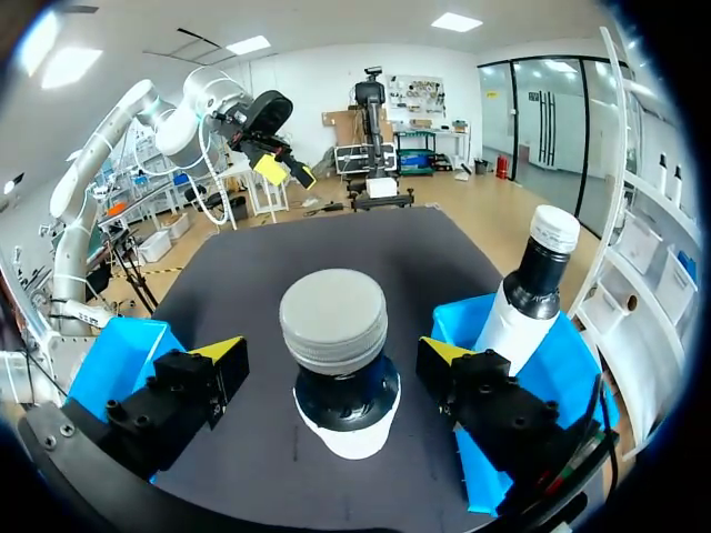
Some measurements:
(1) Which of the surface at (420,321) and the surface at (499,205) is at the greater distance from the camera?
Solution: surface at (499,205)
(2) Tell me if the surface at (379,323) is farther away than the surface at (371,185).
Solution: nope
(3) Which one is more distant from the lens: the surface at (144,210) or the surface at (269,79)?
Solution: surface at (144,210)
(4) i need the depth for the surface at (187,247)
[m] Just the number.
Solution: 2.30
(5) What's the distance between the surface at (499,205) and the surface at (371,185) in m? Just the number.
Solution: 1.61
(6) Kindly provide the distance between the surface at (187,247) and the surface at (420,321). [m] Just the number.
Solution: 2.77
